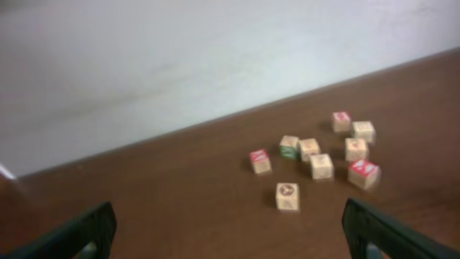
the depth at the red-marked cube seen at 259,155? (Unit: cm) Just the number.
43.8
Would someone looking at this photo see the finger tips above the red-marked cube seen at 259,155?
no
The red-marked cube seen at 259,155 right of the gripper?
yes
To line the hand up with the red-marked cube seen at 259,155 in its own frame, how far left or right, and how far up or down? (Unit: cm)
right: 5.4 / down: 16.4
